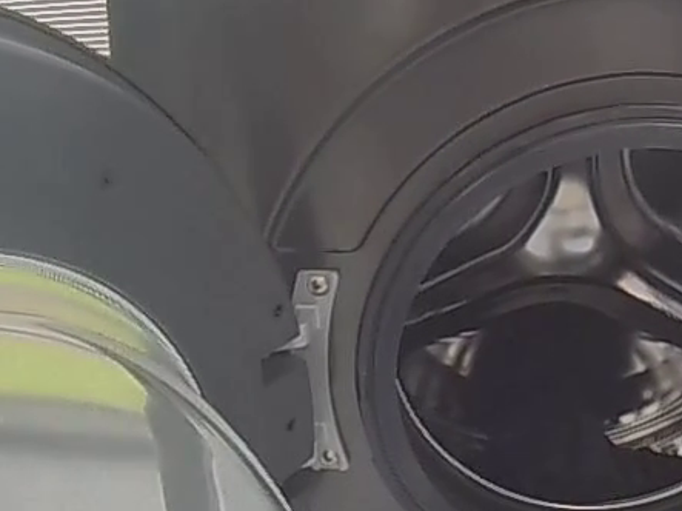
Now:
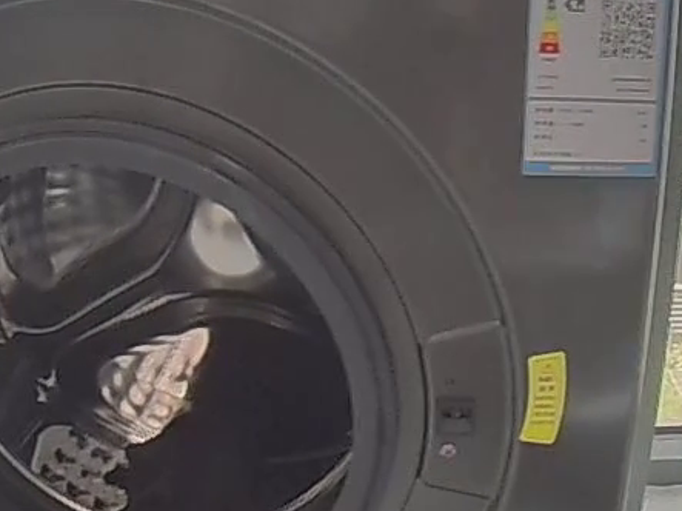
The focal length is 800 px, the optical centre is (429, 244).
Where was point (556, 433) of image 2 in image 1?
out of view
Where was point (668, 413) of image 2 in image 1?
out of view
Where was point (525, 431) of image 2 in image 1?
out of view
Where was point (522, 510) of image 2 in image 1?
out of view
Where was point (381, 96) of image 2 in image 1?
out of view
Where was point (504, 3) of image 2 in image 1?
out of view
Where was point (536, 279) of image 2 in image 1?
out of view
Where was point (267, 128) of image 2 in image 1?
out of view
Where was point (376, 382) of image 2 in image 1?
out of view
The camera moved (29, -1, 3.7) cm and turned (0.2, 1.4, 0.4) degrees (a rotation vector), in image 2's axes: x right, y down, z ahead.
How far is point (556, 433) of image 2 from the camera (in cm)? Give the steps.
Match in image 1: out of view, so can't triangulate
Estimated depth ≈ 42.5 cm
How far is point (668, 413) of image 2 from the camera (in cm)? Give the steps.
Match in image 1: out of view, so can't triangulate
Estimated depth ≈ 116.9 cm
